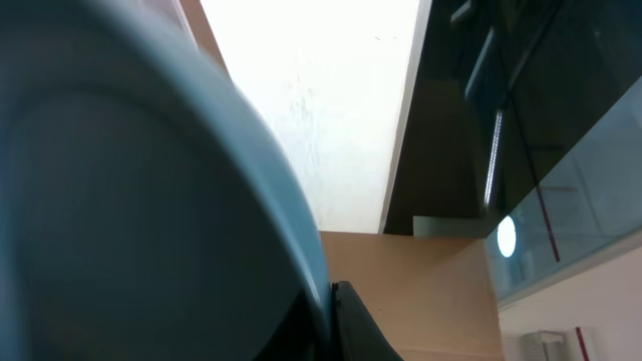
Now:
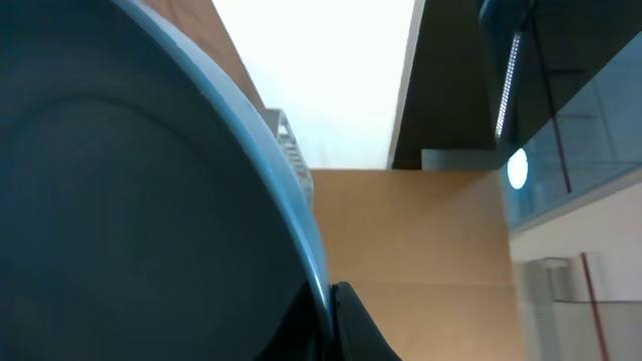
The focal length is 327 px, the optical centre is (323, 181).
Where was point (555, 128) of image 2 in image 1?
[539, 199]
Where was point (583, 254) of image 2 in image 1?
[577, 329]
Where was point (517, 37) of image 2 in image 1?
[499, 114]
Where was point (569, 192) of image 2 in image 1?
[558, 261]
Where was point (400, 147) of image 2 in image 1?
[392, 211]
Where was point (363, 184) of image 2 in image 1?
[356, 246]
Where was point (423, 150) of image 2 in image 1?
[415, 217]
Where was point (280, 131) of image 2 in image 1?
hidden
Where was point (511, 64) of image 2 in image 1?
[495, 138]
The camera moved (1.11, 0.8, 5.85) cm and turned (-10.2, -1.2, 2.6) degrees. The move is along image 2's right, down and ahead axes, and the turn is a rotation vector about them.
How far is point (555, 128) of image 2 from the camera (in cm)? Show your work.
Match in image 1: (539, 199)
Lens distortion: small
With the camera's turn undone = (539, 199) rotated by (10.2, 1.2, -2.6) degrees = (550, 130)
Disparity in x = 550 - 555 = -5 px, too small to triangulate
Estimated depth ≈ 237.9 cm
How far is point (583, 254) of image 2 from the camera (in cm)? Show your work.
Match in image 1: (577, 329)
Lens distortion: small
With the camera's turn undone = (577, 329) rotated by (10.2, 1.2, -2.6) degrees = (578, 254)
Disparity in x = 578 - 583 = -5 px, too small to triangulate
Estimated depth ≈ 246.1 cm
